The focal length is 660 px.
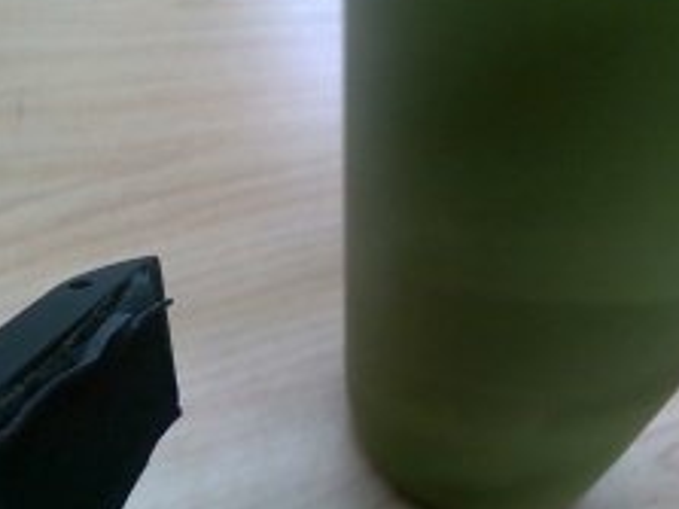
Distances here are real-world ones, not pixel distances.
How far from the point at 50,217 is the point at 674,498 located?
0.647 ft

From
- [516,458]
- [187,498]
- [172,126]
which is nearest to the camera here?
[516,458]

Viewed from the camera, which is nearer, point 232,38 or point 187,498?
point 187,498

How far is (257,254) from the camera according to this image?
0.21 m

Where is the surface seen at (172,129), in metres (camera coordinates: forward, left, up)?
(0.241, 0.057, 0.044)

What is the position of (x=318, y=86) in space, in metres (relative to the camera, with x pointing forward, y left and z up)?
(0.256, 0.007, 0.064)

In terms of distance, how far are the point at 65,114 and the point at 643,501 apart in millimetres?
225

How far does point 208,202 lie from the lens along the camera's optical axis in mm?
219

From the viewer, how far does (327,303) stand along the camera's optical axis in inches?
7.68

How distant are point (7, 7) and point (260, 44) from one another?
10.7 centimetres

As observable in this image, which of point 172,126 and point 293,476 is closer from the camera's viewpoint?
point 293,476

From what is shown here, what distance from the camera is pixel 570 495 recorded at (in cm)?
15.1

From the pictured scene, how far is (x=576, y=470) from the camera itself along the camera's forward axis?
13.6cm

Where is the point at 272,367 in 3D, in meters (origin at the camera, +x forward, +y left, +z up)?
(0.183, 0.017, -0.031)

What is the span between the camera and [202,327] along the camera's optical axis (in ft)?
0.62

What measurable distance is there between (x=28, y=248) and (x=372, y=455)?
0.395ft

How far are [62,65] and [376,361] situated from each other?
0.20m

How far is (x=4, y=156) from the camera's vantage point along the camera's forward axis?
9.17 inches

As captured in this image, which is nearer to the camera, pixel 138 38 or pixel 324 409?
pixel 324 409

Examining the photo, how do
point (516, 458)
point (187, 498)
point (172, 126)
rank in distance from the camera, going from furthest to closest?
point (172, 126)
point (187, 498)
point (516, 458)

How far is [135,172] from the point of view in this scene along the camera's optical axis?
0.747ft

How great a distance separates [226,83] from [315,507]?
163 millimetres

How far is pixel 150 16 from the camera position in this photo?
285mm
